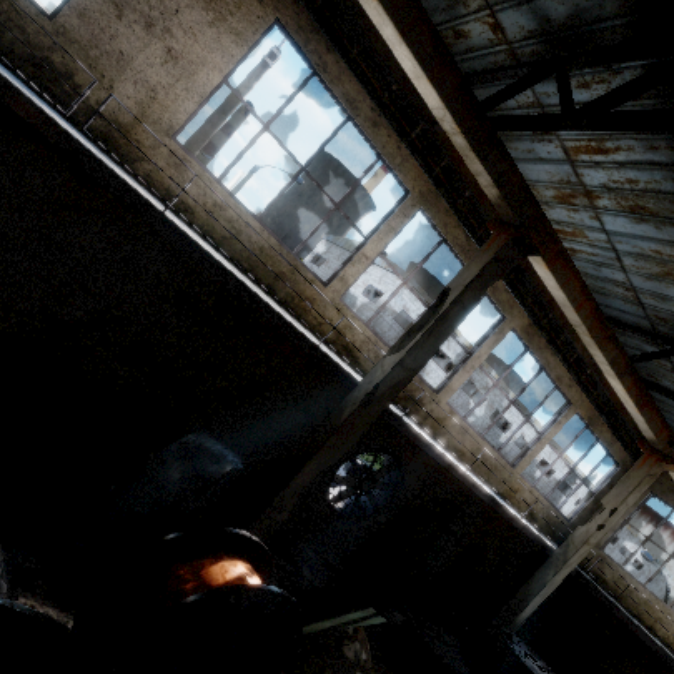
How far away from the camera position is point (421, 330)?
9.15m

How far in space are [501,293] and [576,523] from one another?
9520 mm

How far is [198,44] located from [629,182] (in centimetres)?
732

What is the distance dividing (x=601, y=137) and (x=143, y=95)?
7284mm

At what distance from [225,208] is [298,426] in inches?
189

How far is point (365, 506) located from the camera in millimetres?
13440

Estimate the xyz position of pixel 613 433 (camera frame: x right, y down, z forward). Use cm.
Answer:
(899, 312, 1605)

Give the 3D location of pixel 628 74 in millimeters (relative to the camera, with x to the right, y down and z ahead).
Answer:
(3940, -3497, 7240)

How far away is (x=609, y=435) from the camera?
16074 millimetres

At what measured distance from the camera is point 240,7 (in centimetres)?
955

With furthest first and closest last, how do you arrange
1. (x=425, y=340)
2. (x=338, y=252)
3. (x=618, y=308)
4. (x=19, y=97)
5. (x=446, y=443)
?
(x=338, y=252) → (x=446, y=443) → (x=618, y=308) → (x=425, y=340) → (x=19, y=97)

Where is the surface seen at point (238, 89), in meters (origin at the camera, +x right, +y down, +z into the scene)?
(-2.22, -5.82, 14.15)

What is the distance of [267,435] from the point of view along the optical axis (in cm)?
1195

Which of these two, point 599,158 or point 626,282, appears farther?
point 626,282

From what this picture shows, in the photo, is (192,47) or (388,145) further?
(388,145)

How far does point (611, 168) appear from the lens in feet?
29.3

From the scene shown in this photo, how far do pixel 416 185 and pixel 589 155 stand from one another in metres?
3.49

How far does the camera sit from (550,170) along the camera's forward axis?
1042cm

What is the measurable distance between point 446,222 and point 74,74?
6969mm

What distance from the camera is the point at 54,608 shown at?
6061 millimetres

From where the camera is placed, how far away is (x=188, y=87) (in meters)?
9.62

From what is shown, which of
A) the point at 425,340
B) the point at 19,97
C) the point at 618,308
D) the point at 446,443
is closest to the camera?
the point at 19,97

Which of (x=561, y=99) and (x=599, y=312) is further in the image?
(x=599, y=312)
